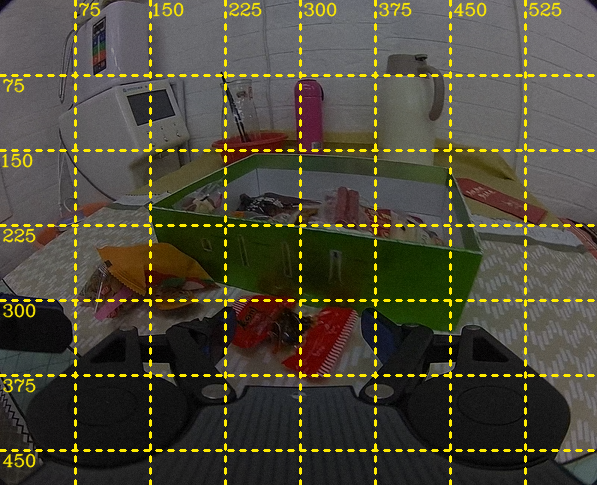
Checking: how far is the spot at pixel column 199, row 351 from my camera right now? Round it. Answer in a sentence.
Its depth is about 7 centimetres.
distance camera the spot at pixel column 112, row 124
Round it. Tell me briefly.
Roughly 57 centimetres.
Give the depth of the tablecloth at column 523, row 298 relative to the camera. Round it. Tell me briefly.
Depth: 19 centimetres.
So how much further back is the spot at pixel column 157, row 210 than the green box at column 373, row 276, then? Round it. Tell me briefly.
Around 5 centimetres deeper.
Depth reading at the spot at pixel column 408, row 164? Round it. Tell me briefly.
32 centimetres or so.
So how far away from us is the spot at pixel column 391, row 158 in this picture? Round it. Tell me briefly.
Close to 55 centimetres.
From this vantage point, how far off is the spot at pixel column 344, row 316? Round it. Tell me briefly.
About 19 centimetres.
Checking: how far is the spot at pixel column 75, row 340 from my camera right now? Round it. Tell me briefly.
17 centimetres or so.
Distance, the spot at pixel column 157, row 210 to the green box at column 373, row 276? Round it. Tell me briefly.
Just about 19 centimetres.
